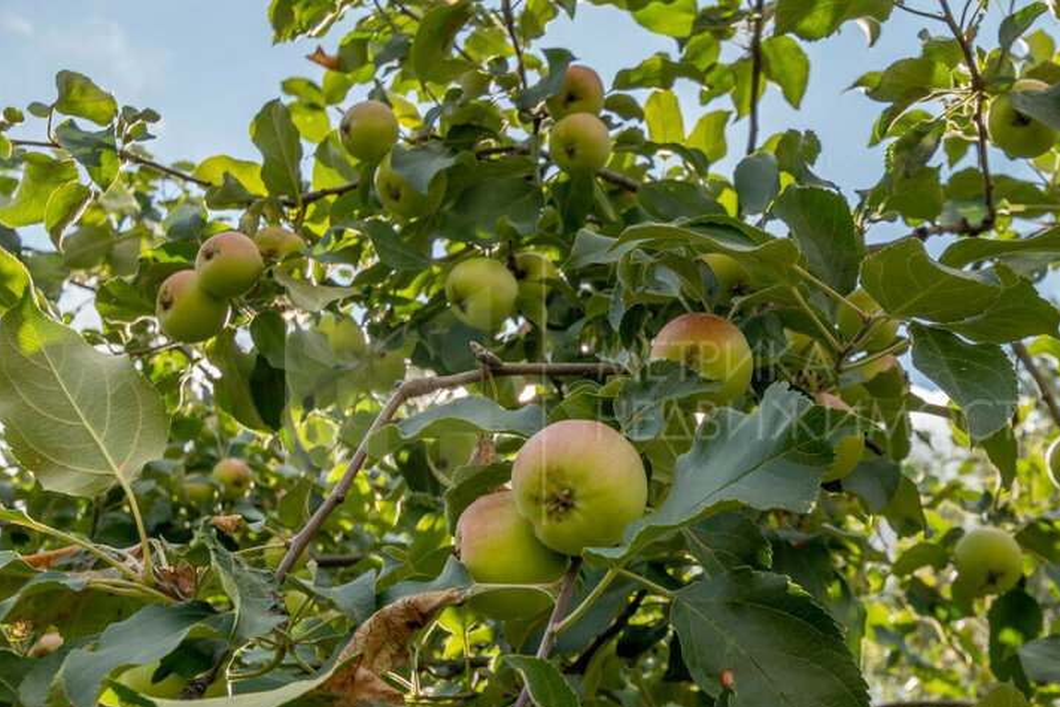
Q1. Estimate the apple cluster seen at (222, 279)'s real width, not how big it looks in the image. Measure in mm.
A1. ~53 millimeters

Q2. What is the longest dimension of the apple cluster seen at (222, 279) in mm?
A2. ~113 millimeters

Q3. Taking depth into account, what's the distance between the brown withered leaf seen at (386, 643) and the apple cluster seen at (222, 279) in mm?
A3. ~426 millimeters

